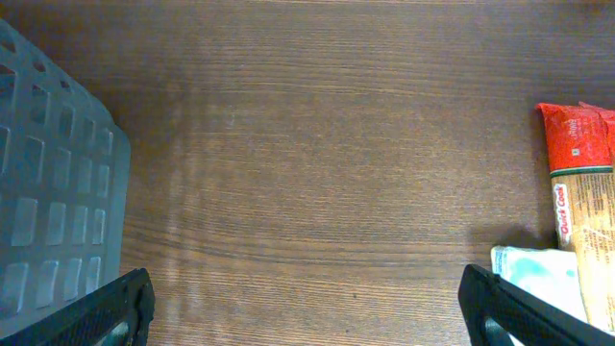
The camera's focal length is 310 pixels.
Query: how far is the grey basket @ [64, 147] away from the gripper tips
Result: 8.5 inches
